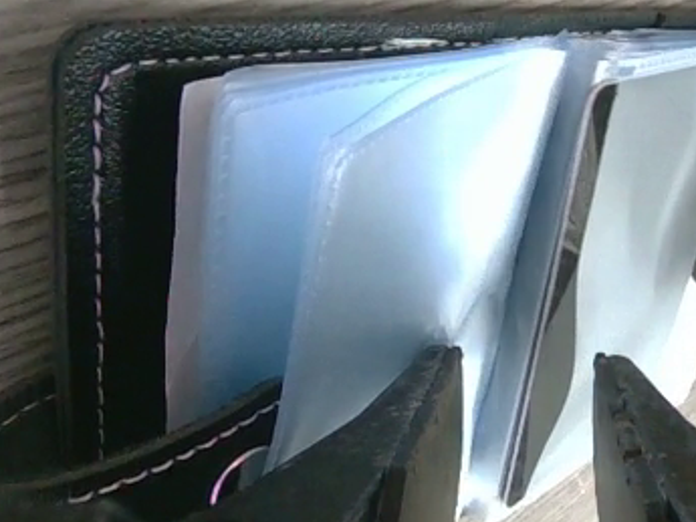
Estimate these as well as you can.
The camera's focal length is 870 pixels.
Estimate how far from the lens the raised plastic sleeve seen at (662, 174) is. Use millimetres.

Roughly 156 millimetres

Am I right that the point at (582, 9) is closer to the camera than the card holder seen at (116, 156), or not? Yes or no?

No

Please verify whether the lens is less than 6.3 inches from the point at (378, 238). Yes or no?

Yes

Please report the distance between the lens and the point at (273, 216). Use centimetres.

Roughly 11.1 centimetres

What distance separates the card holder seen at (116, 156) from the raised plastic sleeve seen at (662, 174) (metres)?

Roughly 0.101 metres

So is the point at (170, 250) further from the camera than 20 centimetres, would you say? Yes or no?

No

